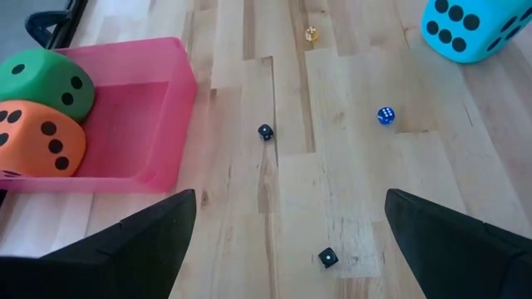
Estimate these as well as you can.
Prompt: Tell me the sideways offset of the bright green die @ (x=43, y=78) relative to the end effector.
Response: 0.28 m to the left

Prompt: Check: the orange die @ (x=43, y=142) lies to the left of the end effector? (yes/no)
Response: yes

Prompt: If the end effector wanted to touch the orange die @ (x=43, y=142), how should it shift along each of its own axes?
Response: 0.26 m to the left; 0.04 m down; 0.19 m forward

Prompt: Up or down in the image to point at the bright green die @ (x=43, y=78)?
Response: up

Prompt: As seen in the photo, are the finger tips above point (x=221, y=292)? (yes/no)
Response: yes

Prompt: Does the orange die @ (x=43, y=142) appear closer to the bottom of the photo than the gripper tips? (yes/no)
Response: no

